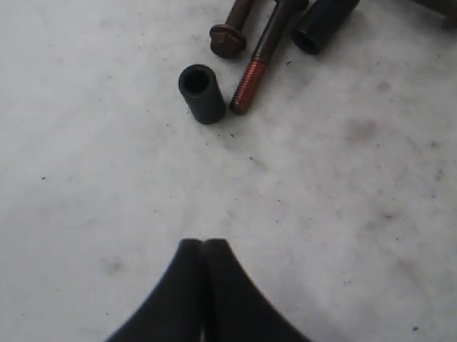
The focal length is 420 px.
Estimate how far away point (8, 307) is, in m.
0.218
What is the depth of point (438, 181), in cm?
19.0
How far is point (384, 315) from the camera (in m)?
0.181
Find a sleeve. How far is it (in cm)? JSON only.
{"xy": [202, 93], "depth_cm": 18.9}
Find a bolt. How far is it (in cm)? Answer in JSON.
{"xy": [269, 40], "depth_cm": 21.6}
